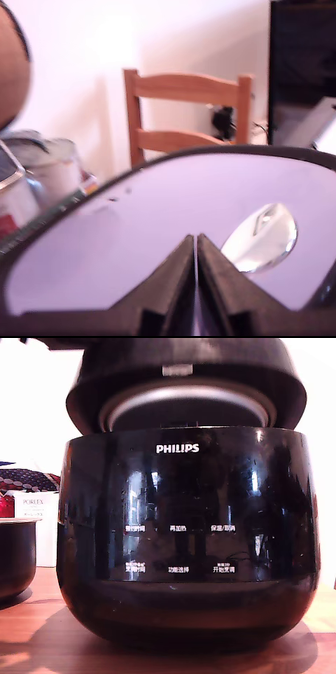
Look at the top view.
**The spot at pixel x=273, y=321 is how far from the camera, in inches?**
2.1 in

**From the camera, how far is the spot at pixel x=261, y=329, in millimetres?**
52 mm

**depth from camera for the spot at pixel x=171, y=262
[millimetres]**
106 mm

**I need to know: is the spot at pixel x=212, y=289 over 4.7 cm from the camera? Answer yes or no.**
Yes

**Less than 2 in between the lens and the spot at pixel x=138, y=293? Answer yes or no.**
No

